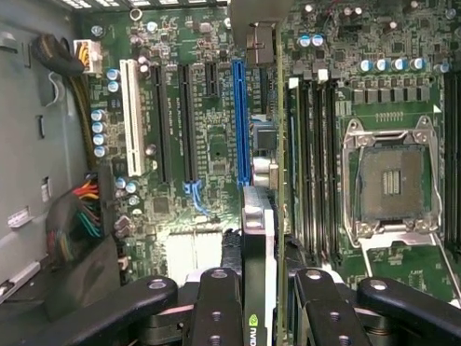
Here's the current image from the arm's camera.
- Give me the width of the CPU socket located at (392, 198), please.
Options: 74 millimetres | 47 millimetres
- 74 millimetres
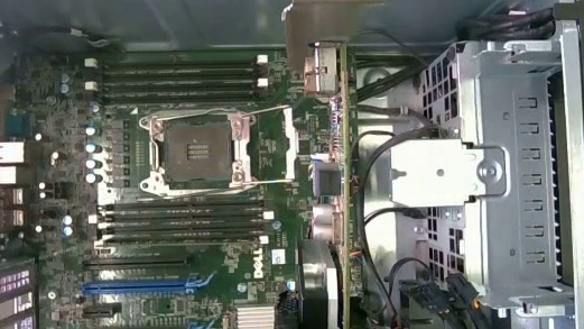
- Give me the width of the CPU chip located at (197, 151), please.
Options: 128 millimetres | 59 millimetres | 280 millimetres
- 59 millimetres
